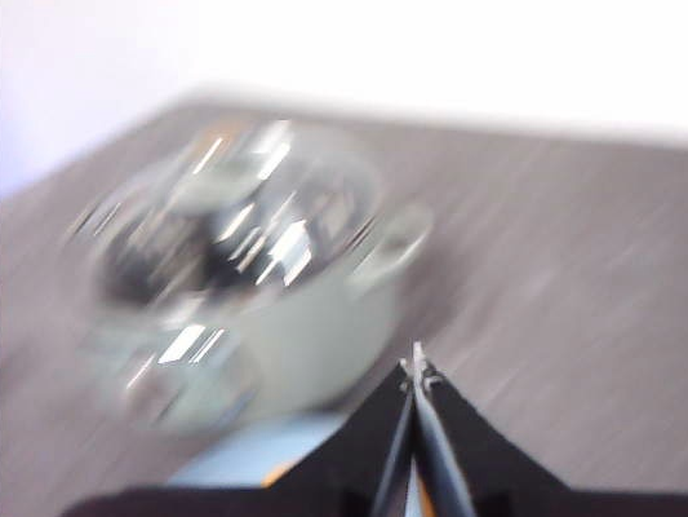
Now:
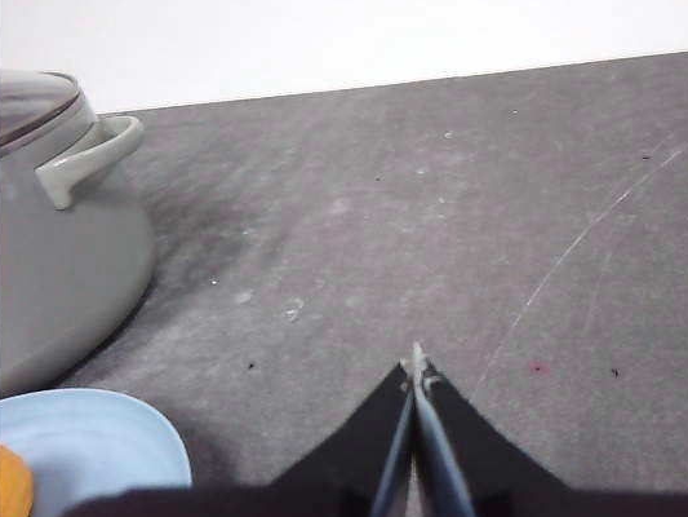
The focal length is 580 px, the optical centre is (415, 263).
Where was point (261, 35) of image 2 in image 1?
[489, 77]
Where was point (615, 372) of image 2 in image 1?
out of view
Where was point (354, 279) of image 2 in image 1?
[548, 375]
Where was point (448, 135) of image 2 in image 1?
[649, 223]
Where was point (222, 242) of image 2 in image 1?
[437, 304]
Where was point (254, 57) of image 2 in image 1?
[478, 94]
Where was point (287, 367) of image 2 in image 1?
hidden
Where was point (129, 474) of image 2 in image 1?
hidden
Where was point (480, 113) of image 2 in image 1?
[685, 201]
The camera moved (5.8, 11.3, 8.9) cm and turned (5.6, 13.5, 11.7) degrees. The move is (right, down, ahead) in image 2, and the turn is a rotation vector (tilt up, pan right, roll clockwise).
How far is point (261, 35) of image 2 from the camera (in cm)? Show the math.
Match in image 1: (489, 77)
Lens distortion: small
Without the rotation = (489, 77) rotated by (-5.6, -13.5, -11.7) degrees = (320, 140)
Shift in y = 140 - 35 = 105 px
Pixels from centre = 140 - 263 = -123 px
Depth = (focal length * move down - pixels from centre * move ahead) / shift = (580 * 11.3 - (-123) * 8.9) / 105 = (6554 - (-1094.7)) / 105 = 7648.7 / 105 = 72.8 cm
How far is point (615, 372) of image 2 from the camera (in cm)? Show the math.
Match in image 1: out of view, so can't triangulate
Depth ~ 28.5 cm
